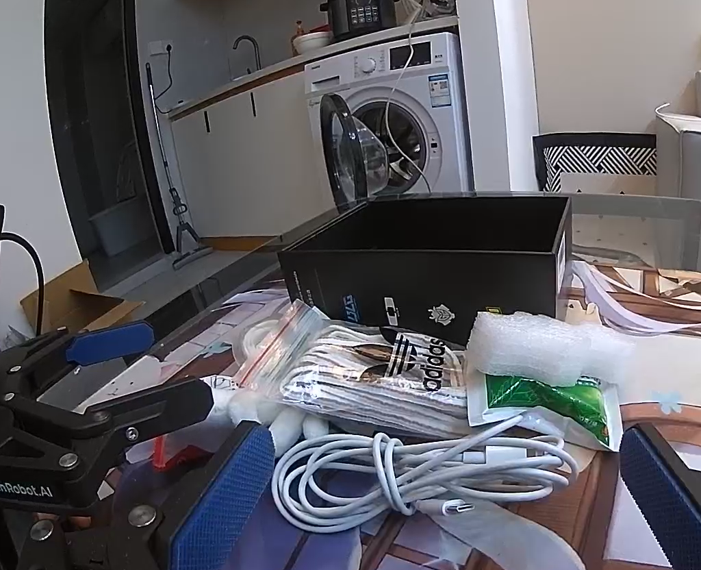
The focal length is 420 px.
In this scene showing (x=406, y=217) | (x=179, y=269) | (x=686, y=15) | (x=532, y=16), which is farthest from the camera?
(x=179, y=269)

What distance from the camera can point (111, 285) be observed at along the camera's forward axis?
7.248ft

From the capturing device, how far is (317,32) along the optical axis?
1537 millimetres

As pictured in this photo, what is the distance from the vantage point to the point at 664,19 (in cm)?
106.8

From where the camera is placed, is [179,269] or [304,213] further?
[179,269]

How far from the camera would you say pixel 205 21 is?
226.2 cm

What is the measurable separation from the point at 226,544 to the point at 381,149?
1.280 meters

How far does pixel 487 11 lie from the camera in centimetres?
107.3

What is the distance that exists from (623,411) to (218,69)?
290.0cm

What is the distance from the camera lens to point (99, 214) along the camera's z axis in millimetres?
3032

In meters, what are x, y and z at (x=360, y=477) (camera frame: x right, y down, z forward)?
(0.002, 0.088, 0.181)

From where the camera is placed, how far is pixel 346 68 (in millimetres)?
1389

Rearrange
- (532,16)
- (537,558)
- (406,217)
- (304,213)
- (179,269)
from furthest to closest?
(179,269), (304,213), (532,16), (406,217), (537,558)

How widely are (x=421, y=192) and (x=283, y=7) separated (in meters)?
1.620

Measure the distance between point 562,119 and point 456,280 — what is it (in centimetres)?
170.1

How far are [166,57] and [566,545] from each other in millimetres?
2793

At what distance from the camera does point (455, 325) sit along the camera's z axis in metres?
0.233

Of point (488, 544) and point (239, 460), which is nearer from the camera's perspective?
point (239, 460)

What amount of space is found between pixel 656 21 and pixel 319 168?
61.28 inches

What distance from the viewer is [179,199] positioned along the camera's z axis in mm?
2426

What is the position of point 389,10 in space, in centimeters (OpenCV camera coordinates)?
(8.9, -108.5, 141.1)

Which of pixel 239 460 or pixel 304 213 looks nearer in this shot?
pixel 239 460

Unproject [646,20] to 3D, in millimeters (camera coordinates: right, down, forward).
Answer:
(1084, -1102, 1117)
